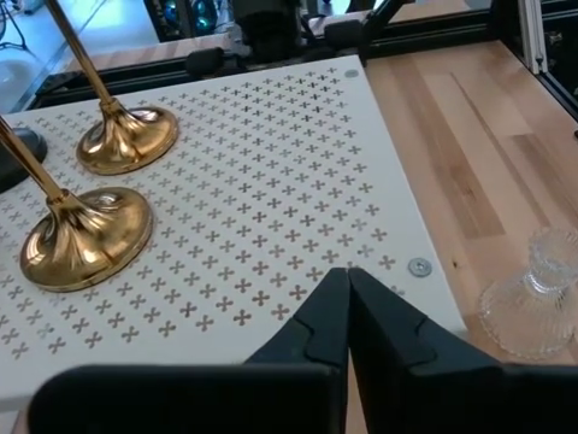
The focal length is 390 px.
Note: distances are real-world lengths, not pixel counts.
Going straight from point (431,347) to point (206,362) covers 11.9 cm.
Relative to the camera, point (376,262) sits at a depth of 17.7 cm.
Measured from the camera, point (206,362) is 15.9 cm away.
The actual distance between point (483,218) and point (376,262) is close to 26.9 cm.
